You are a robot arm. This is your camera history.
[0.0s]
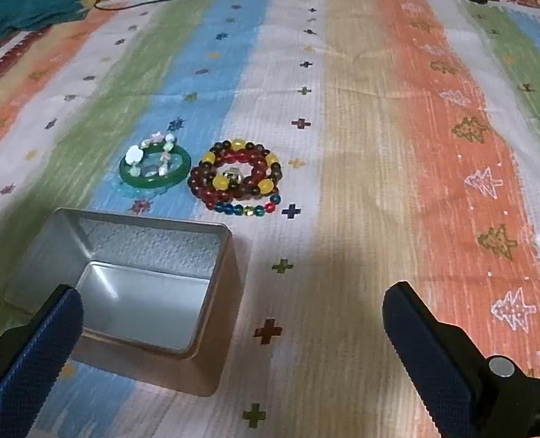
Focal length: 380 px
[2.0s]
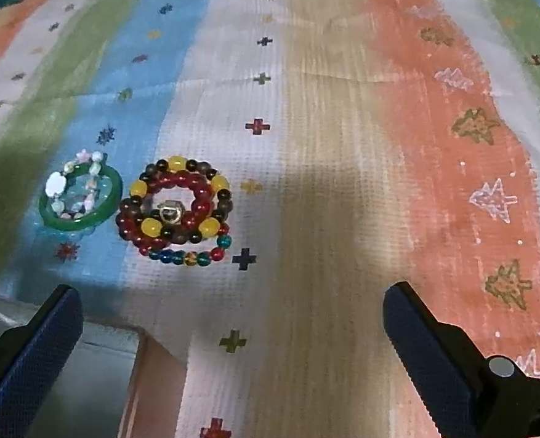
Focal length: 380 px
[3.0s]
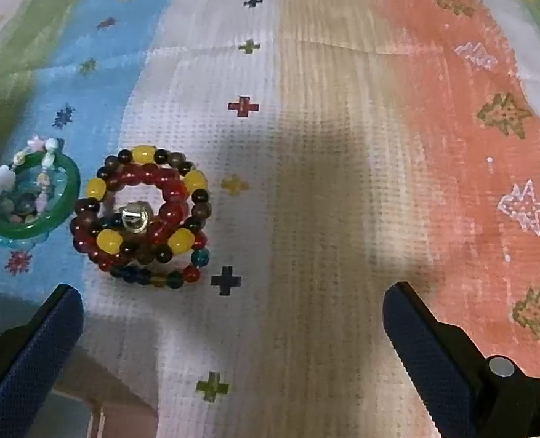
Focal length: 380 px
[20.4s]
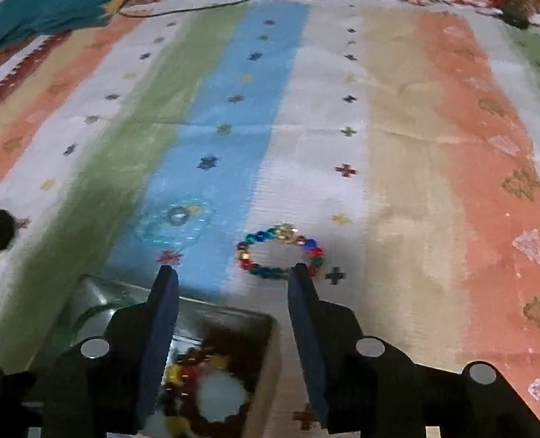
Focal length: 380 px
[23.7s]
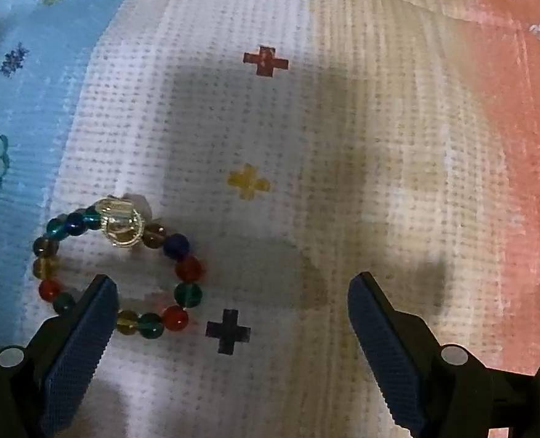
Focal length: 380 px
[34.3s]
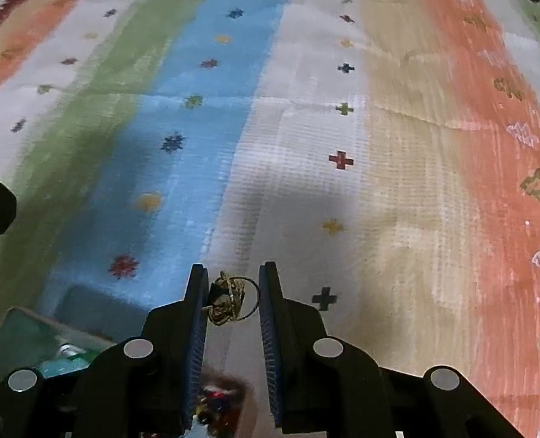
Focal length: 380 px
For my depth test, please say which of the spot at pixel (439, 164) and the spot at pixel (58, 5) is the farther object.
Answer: The spot at pixel (58, 5).
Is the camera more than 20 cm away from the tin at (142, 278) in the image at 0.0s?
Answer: Yes.
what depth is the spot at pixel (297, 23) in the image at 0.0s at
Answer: 55.9 cm.
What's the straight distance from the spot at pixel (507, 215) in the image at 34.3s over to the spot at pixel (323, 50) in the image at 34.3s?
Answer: 25.1 cm.
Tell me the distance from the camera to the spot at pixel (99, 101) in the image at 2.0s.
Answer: 35.3 cm.
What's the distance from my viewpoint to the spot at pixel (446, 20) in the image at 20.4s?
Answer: 57.6 cm.
